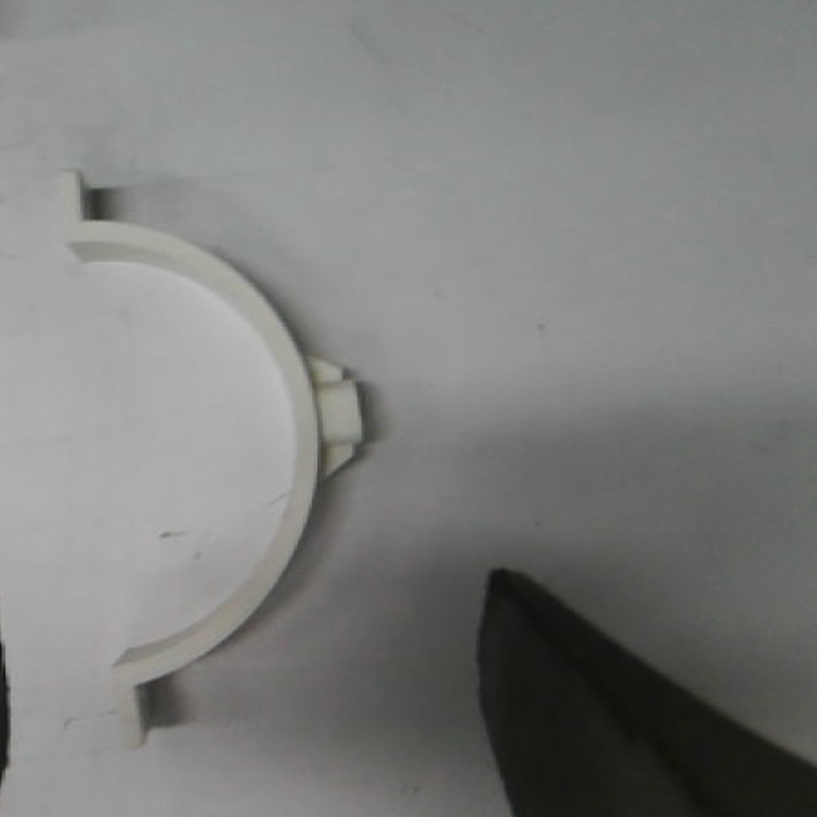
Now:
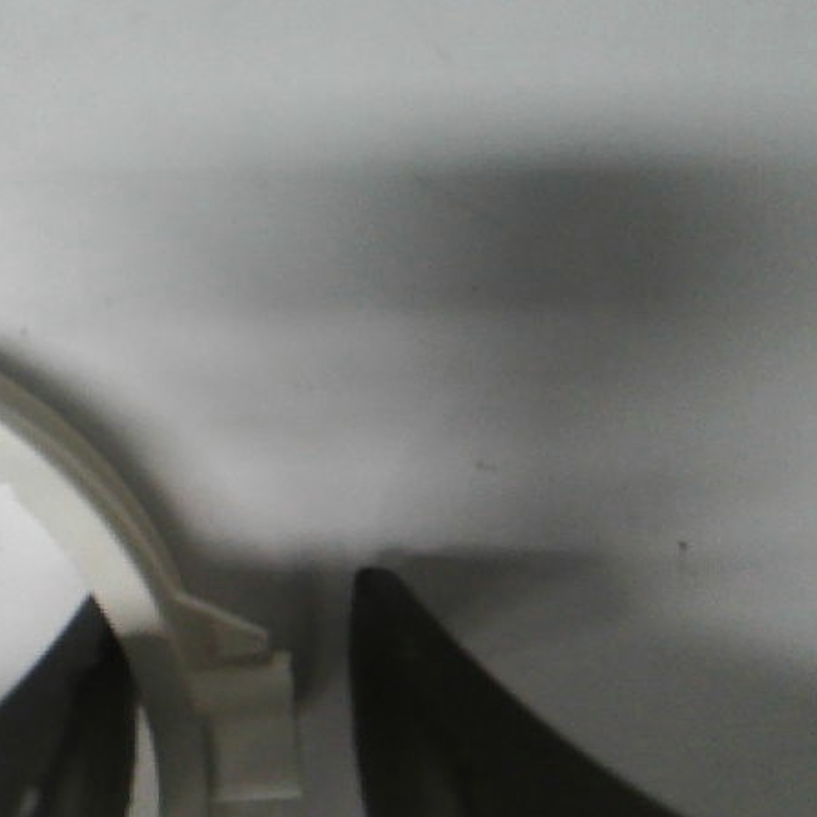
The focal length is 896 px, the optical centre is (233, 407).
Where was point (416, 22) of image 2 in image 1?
[369, 107]
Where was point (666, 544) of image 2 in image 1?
[517, 338]
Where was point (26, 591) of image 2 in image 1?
[200, 380]
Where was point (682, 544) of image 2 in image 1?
[525, 337]
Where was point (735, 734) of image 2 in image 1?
[567, 434]
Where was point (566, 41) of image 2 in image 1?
[438, 110]
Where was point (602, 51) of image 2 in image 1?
[455, 113]
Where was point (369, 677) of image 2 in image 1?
on the gripper
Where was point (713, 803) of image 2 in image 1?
[562, 473]
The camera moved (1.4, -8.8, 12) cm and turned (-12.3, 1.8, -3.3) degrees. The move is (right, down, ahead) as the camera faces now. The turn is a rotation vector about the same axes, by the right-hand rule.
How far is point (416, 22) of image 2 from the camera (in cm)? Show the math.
Same point in image 1: (369, 107)
Lens distortion: small
Corrected for the turn = (369, 107) rotated by (12.3, -1.8, 3.3) degrees = (377, -116)
Parallax in y = -116 − 22 = -138 px
Pixels from centre = -116 − 407 = -523 px
Depth = (focal length × move down − pixels from centre × move ahead) / parallax = (896 × (-8.8) − (-523) × 12) / (-138) = (-7884.8 − (-6276)) / (-138) = -1608.8 / (-138) = 11.7 cm
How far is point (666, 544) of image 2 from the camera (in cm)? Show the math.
Same point in image 1: (517, 338)
Lens distortion: small
Corrected for the turn = (517, 338) rotated by (12.3, -1.8, 3.3) degrees = (506, 156)
Parallax in y = 156 − 544 = -388 px
Pixels from centre = 156 − 407 = -251 px
Depth = (focal length × move down − pixels from centre × move ahead) / parallax = (896 × (-8.8) − (-251) × 12) / (-388) = (-7884.8 − (-3012)) / (-388) = -4872.8 / (-388) = 12.6 cm
